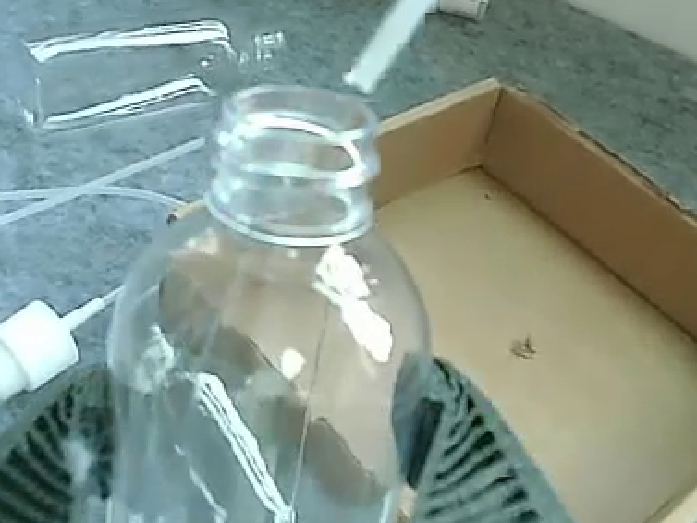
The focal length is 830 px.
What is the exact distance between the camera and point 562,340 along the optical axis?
0.299 meters

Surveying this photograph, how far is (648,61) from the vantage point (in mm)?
435

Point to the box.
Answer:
[559,315]

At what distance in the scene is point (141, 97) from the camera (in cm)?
34.5

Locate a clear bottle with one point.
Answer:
[263, 387]

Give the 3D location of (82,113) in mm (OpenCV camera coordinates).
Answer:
(-109, -61, 332)

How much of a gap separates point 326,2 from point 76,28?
0.127m

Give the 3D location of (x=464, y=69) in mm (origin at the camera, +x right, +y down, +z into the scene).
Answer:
(56, -93, 403)

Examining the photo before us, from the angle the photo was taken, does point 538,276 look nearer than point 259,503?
No

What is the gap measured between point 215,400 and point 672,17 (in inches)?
16.26

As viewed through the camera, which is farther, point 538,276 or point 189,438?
point 538,276

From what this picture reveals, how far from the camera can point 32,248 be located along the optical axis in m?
0.283

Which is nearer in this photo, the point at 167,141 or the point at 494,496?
the point at 494,496

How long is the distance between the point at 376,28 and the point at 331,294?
33.6cm

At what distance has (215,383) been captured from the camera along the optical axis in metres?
0.101

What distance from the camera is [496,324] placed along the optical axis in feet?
0.978

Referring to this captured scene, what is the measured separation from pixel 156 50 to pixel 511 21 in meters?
0.198

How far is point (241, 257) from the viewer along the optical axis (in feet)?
0.322

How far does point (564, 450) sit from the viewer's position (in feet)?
0.886
